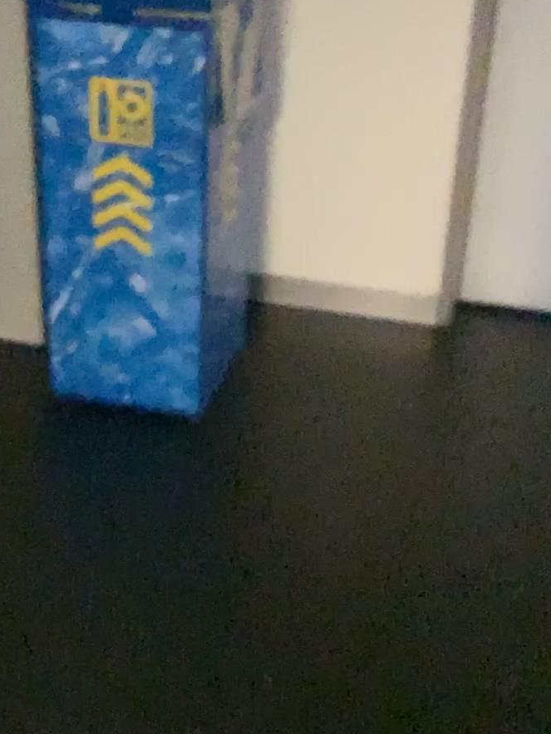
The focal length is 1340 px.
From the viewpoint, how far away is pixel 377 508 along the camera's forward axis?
2653 mm

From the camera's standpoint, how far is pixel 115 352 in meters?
2.91

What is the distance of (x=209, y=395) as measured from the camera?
117 inches

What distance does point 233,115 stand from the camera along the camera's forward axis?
9.87 feet

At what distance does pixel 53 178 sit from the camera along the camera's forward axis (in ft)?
9.29

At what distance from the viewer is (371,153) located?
3.26 metres

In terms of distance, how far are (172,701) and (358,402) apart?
3.48 feet

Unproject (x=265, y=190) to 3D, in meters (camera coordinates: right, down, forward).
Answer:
(-0.03, -0.44, 3.38)

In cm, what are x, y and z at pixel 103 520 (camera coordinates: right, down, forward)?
(-33, 30, 258)

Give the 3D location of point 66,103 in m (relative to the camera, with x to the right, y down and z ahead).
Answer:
(-0.42, -0.53, 2.70)

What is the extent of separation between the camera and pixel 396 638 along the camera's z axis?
7.55 feet

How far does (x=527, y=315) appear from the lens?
11.4ft

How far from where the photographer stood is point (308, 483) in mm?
2723
